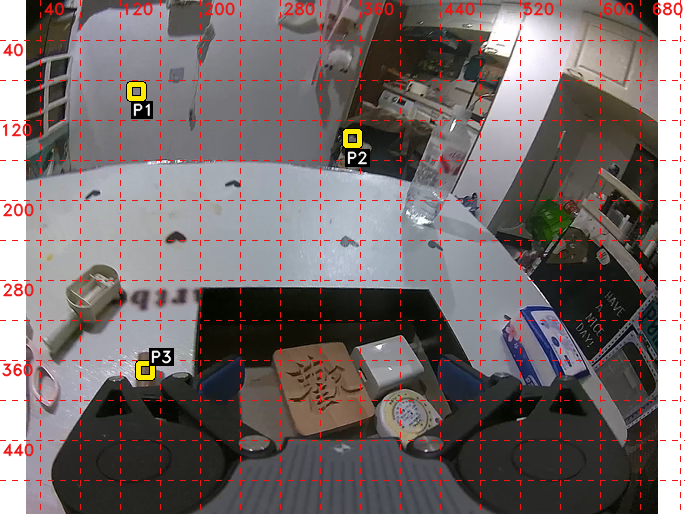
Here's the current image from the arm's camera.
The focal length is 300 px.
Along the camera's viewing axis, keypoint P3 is 0.183 m out.
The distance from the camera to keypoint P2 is 1.070 m.
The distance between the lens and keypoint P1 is 0.687 m.
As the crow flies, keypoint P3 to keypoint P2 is 1.123 m.
